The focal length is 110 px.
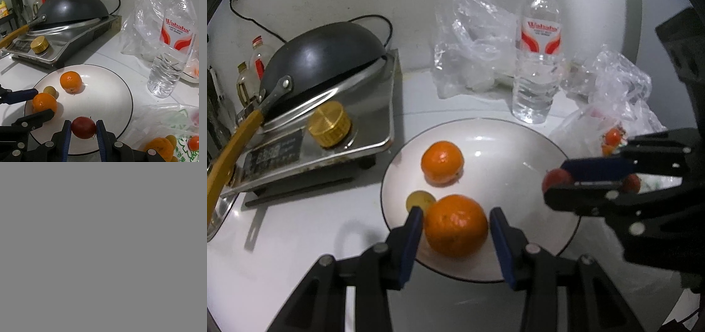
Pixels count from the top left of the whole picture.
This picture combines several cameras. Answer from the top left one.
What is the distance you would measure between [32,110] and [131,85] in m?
0.197

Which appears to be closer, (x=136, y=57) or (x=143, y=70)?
(x=143, y=70)

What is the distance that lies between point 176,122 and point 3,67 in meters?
0.544

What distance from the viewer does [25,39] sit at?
10.73 inches

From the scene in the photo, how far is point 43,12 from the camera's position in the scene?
29.6 cm

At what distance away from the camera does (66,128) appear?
95 mm

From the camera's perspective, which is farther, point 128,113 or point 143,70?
point 143,70

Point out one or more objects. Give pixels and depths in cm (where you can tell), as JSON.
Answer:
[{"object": "white plate", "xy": [103, 92], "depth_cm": 20.6}, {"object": "water bottle", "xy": [170, 51]}, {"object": "plastic bag", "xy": [181, 120]}, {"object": "small red tomato", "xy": [195, 143]}, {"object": "small yellow-green fruit", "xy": [49, 91]}, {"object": "round red fruit", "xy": [83, 127], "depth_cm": 10.6}]

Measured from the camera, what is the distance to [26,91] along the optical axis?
0.466 ft

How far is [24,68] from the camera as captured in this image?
290 mm

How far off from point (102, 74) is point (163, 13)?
0.601ft

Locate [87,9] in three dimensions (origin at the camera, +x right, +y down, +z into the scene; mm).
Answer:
(-30, -237, 315)

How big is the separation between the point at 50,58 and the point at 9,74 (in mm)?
208

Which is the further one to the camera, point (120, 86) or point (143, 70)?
point (143, 70)

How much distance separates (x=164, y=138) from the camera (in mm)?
116

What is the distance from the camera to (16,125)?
0.281 feet

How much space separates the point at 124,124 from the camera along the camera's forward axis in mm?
137

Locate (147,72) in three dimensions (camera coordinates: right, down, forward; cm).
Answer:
(12.4, -2.5, 27.2)
